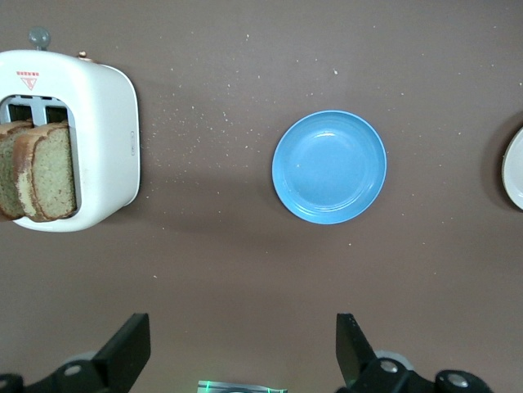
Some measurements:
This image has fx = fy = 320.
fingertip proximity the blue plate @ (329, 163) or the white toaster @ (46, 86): white toaster
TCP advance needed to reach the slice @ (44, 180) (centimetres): 18.4
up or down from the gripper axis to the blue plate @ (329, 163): up
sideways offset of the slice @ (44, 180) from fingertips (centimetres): left by 23.0
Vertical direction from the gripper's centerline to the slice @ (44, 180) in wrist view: up
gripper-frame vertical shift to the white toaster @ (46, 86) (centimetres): up by 17.6
